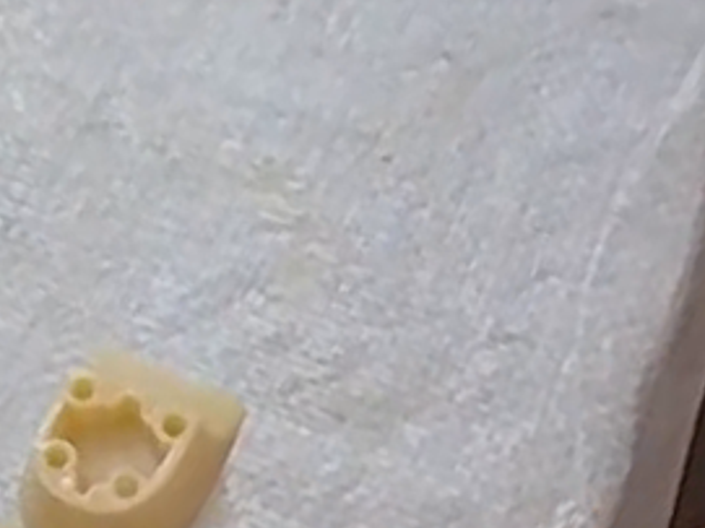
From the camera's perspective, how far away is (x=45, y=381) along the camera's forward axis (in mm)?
337

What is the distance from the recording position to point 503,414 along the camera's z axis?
331 mm

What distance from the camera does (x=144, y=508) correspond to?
0.308 m

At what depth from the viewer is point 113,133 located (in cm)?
36.5

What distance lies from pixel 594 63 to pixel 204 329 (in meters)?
0.116

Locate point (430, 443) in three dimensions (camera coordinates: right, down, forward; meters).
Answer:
(0.017, 0.039, 0.328)

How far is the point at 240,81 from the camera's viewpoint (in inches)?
14.62

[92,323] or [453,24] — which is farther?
[453,24]

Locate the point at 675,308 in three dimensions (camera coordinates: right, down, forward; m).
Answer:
(0.073, 0.010, 0.346)

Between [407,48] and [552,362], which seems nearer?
[552,362]

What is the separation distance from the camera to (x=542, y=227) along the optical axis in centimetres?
35.3

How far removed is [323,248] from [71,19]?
91 millimetres

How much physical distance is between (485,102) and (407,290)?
5.4 cm

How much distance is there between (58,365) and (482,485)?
98 millimetres

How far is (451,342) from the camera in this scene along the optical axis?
33.9 cm

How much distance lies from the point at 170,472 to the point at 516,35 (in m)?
0.142

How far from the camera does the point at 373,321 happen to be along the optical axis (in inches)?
13.44

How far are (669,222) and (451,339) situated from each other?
60mm

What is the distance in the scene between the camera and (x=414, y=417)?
0.330m

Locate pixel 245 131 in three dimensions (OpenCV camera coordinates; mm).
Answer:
(-26, -32, 365)
